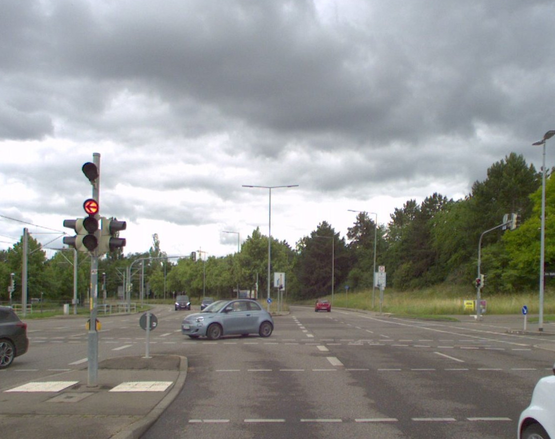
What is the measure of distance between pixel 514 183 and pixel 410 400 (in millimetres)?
50466

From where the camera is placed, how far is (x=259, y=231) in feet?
211

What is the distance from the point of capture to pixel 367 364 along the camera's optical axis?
10533 millimetres

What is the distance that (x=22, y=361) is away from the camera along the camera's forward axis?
421 inches

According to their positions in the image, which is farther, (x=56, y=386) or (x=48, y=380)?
(x=48, y=380)

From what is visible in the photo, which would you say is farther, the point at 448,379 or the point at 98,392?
the point at 448,379

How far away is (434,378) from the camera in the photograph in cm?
856

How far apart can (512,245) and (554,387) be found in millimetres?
51696

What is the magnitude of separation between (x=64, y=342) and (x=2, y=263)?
57132 mm

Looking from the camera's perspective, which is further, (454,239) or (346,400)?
(454,239)

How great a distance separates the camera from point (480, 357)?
1162 centimetres

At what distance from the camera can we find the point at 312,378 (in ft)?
28.6

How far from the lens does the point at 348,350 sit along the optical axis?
1341cm

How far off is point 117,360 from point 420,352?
785 cm

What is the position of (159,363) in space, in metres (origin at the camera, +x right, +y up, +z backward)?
(-2.57, -3.11, -10.27)

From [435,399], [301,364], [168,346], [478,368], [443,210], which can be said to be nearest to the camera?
[435,399]

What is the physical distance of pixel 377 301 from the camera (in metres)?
60.1

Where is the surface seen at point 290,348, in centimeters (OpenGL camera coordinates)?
(40, -380, -1408)

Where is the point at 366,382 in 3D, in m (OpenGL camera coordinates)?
(1.56, -2.83, -8.21)

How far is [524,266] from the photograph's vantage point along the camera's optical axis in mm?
46843

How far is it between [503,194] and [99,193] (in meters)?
51.6

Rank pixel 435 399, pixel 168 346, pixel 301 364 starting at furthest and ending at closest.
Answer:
pixel 168 346 > pixel 301 364 > pixel 435 399

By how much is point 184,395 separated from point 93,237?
116 inches
